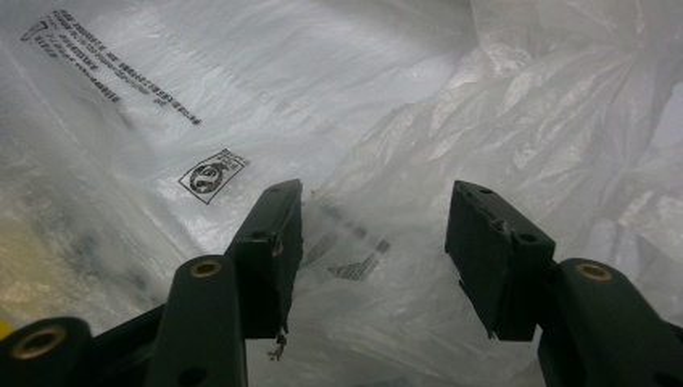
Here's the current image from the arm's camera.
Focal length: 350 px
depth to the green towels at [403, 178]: not in frame
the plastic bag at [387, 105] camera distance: 17 cm
